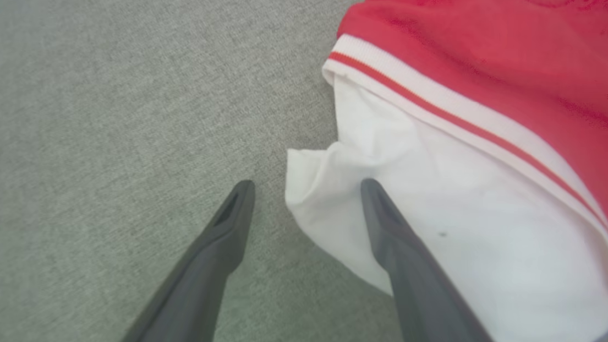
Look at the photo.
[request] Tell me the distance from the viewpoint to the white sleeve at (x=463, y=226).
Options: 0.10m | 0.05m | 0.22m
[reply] 0.10m
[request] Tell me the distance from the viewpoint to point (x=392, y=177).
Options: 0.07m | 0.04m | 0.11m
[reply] 0.11m
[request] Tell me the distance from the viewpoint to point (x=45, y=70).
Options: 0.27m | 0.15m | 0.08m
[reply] 0.15m
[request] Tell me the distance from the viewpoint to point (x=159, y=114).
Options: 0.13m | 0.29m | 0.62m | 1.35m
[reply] 0.13m
